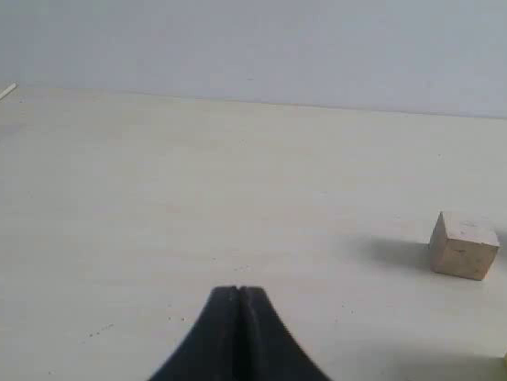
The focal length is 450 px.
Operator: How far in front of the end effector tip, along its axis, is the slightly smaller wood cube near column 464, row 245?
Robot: 230 millimeters
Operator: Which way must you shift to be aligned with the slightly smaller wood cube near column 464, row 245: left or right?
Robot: right
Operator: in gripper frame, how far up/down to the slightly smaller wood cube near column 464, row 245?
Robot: 91 millimeters down
